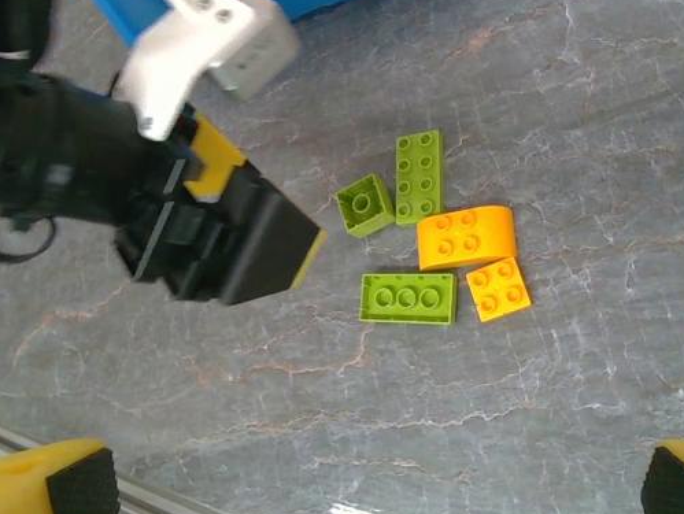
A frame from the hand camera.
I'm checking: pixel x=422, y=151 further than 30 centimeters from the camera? yes
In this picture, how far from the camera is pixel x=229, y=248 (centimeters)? Looks like 24.5 centimeters.
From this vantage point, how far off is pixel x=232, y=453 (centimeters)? Approximately 40.4 centimeters.
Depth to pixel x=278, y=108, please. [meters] Close to 0.451 meters.
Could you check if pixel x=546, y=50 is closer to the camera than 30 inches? yes
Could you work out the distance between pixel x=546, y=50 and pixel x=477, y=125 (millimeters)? About 65 millimeters, straight-line.
